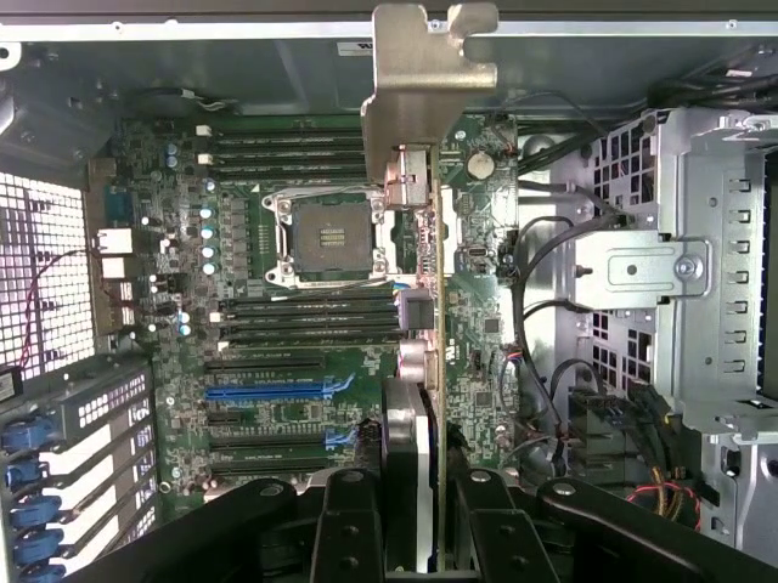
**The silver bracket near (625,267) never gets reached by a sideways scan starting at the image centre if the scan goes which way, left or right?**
Left.

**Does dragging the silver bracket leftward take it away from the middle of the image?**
No.

